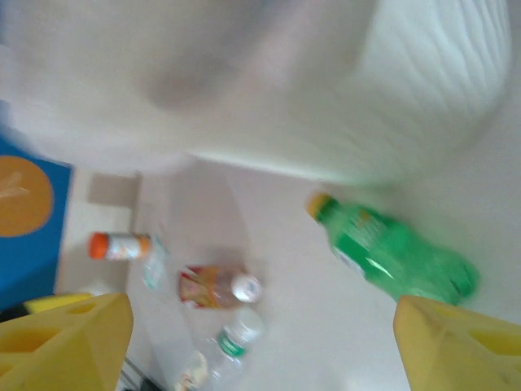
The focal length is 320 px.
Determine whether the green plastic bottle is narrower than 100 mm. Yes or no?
Yes.
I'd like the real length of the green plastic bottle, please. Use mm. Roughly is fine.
Approximately 153 mm.
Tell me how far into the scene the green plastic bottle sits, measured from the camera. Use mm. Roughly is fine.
Approximately 259 mm.
